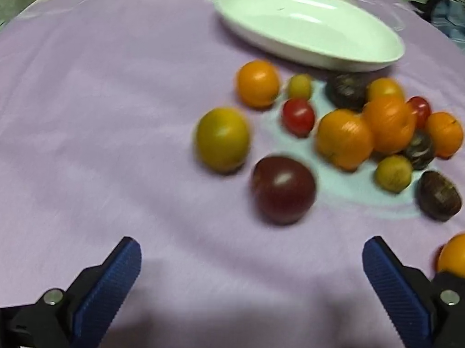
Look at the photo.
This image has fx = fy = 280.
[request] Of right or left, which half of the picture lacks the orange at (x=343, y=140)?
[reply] left
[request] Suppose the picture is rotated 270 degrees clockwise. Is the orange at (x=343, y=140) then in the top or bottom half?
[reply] top
